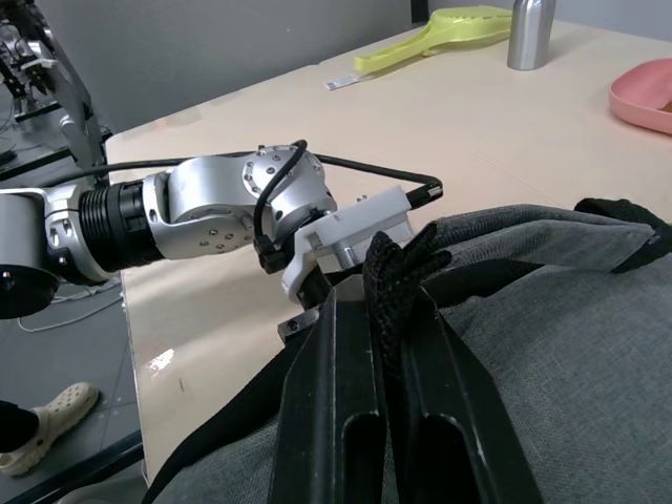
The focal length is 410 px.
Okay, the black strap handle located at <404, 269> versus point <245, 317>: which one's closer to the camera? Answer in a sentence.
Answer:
The nearer one is the black strap handle located at <404, 269>.
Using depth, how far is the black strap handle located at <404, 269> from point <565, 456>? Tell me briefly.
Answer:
Straight line: 0.072 m.
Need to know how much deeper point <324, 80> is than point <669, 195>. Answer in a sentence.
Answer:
The gap is 0.333 m.
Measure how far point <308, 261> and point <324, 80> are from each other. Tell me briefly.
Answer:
Just about 0.522 m.
